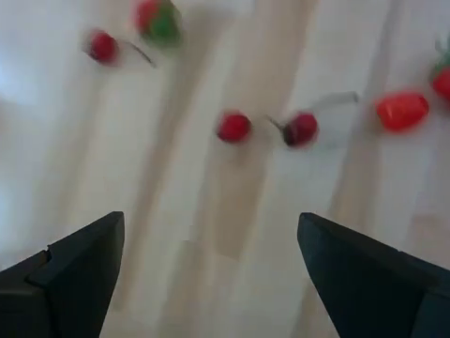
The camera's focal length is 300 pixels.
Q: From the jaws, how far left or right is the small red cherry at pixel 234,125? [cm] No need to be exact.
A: Should be 2 cm to the right.
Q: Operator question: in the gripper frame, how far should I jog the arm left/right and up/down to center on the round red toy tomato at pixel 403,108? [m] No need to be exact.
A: The alignment correction needed for the round red toy tomato at pixel 403,108 in the gripper's frame is 0.11 m to the right and 0.03 m up.
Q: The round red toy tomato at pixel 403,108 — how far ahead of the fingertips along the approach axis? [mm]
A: It's 78 mm.
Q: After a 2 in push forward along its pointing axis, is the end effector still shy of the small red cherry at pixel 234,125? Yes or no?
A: Yes
